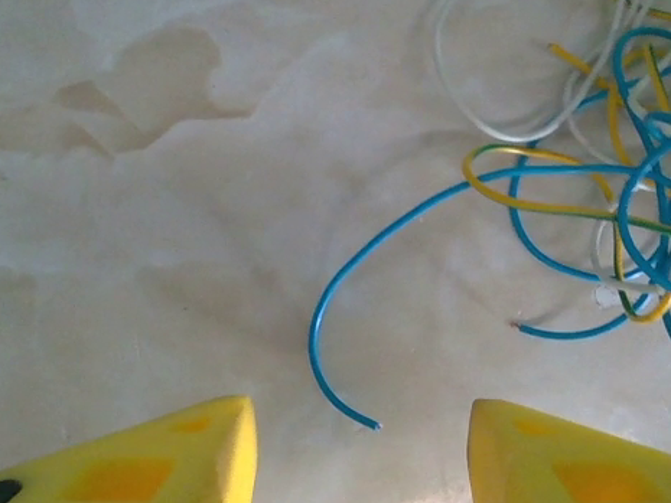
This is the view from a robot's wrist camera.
Operator: How far back from the lens is the surface at [119, 189]?
A) 457mm
B) 138mm
C) 251mm
Robot: B)
Operator: Taking depth into account, what's the distance between the surface at [365, 33] and the surface at [559, 26]?
A) 96mm
B) 53mm
Robot: B)
Operator: What depth does the camera see the surface at [365, 33] at?
A) 143mm
B) 79mm
C) 43mm
Robot: A)
Operator: What is the distance between the camera and the surface at [437, 424]?
A) 69mm
B) 143mm
C) 34mm
D) 16mm
Robot: B)
